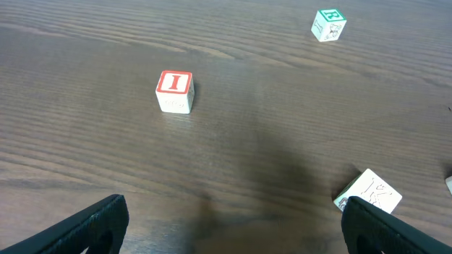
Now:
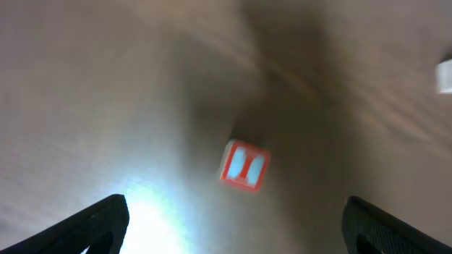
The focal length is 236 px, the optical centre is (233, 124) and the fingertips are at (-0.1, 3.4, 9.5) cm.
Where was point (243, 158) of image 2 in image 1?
[172, 78]
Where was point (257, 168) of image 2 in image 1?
[183, 81]
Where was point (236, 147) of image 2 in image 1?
[165, 74]
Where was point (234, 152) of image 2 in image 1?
[164, 76]
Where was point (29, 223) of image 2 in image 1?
out of view
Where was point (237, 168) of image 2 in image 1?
[168, 84]
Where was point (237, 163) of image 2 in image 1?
[167, 81]
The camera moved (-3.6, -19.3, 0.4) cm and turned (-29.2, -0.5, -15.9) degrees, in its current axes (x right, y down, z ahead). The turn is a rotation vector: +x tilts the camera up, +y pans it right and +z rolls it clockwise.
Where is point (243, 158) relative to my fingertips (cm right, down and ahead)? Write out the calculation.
In image 1: (172, 78)
Lens distortion: small
With the camera's turn undone = (172, 78) rotated by (29.2, 0.5, 15.9) degrees = (196, -96)
Disparity in y = -96 − 158 = -254 px
Pixels from centre = -96 − 124 = -220 px
Depth = (focal length × move down − pixels from centre × move ahead) / disparity = (236 × (-19.3) − (-220) × 0.4) / (-254) = (-4554.8 − (-88)) / (-254) = -4466.8 / (-254) = 17.6 cm
Right of the camera = (x − centre x) × depth / focal length = (243 − 233) × 17.6 / 236 = 0.7 cm
Down from the camera = (y − centre y) × depth / focal length = (158 − 124) × 17.6 / 236 = 2.5 cm
From the fingertips = (right, down, depth) − fingertips = (0.7, 2.5, 17.6) − (-0.1, 3.4, 9.5) = (0.8, -0.9, 8.1) cm
Would closing now pinch that exact spot? no
